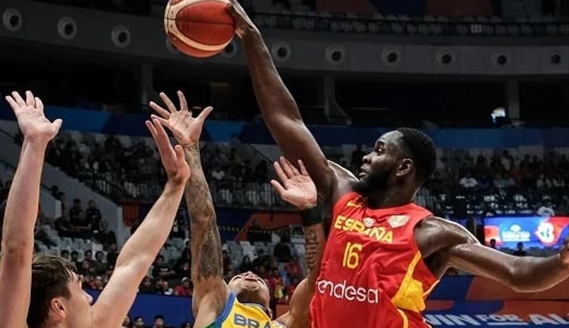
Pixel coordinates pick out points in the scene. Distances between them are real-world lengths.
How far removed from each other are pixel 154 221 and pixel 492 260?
1395 mm

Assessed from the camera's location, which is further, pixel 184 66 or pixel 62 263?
pixel 184 66

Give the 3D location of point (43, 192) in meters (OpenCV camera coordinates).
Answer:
(-4.44, 0.52, 21.54)

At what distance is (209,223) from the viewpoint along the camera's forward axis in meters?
5.70

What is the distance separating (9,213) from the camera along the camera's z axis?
3.48m

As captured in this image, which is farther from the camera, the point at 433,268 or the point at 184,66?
the point at 184,66

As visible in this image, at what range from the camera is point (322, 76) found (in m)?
29.0

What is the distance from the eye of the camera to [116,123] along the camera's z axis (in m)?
25.0

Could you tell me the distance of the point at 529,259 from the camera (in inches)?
182

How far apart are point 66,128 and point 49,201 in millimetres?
3362

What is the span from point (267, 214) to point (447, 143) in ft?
17.4

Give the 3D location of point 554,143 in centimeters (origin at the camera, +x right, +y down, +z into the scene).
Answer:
(644, -50, 2817)

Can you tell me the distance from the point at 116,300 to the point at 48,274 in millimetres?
631

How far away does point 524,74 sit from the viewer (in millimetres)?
29411

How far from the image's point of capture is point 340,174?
535 centimetres

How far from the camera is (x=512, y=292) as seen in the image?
22268mm

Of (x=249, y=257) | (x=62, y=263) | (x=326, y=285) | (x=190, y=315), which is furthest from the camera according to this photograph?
(x=249, y=257)

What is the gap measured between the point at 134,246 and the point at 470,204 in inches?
825

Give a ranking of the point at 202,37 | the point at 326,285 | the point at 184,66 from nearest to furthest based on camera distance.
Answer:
1. the point at 326,285
2. the point at 202,37
3. the point at 184,66

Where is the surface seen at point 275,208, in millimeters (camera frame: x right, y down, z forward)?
(-193, 936, 24833)

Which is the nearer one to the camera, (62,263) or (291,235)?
(62,263)

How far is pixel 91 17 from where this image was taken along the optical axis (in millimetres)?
25481

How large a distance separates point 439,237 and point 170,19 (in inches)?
76.4
